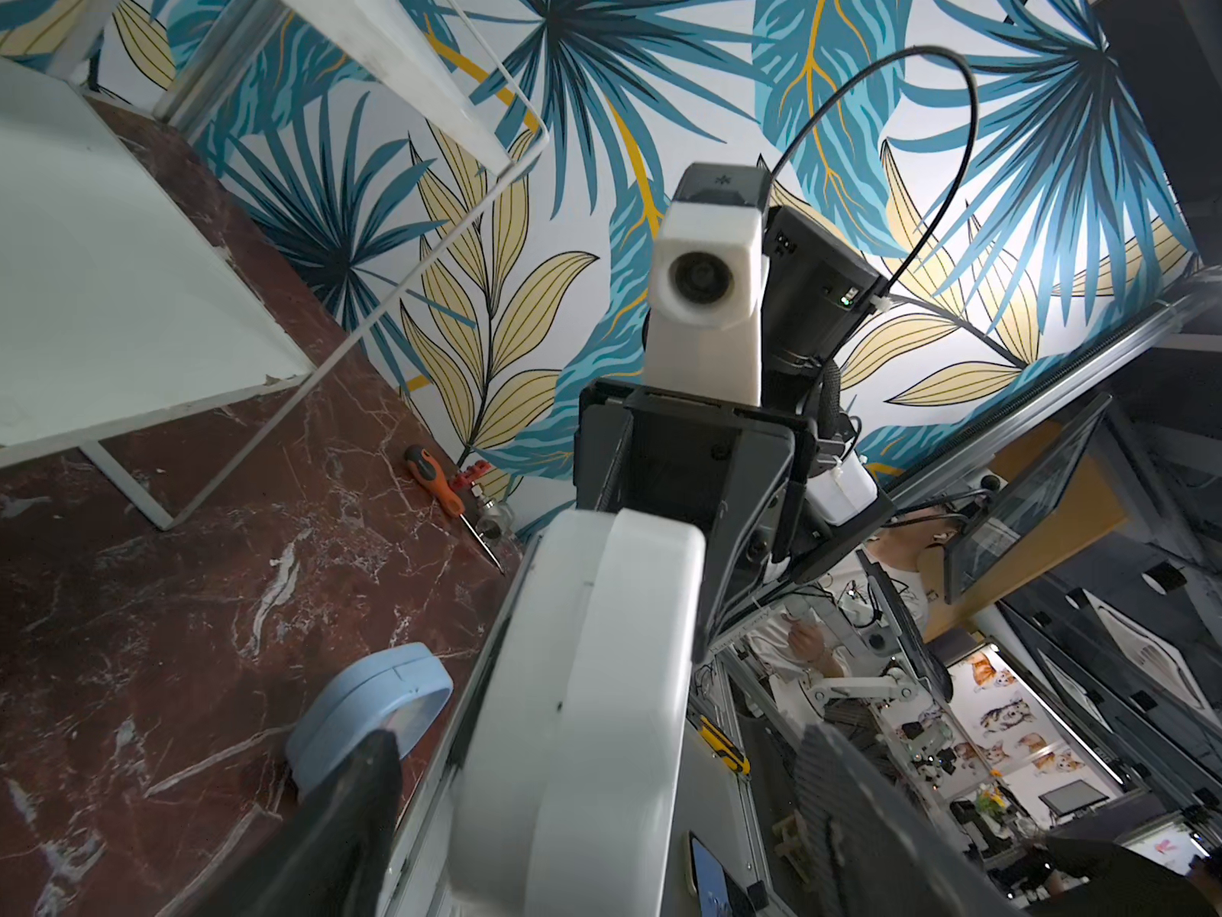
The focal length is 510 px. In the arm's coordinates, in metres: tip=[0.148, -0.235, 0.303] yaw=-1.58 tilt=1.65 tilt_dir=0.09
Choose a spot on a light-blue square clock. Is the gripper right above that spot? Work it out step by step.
Light-blue square clock: at (373, 705)
Going straight down, the gripper lands at: (598, 746)
Offset right in the image: about 0.033 m (as if seen from straight overhead; perspective puts the point's pixel left of the landing spot)
Offset up in the image: about 0.174 m
Image right, in the arm's axes = (cos(yaw), sin(yaw)) = (cos(-1.58), sin(-1.58)) = (-0.009, -1.000)
Image up, in the arm's axes = (-sin(yaw), cos(yaw)) = (1.000, -0.009)
Move = offset right * image right + offset up * image up = 0.033 * (-0.009, -1.000) + 0.174 * (1.000, -0.009) = (0.174, -0.035) m
New position = tip + move = (0.148, -0.235) + (0.174, -0.035) = (0.322, -0.270) m
Distance to move = sqrt(0.174^2 + (-0.035)^2) = 0.177 m
Lined up (within 0.02 m)? 0.177 >= 0.02, so no
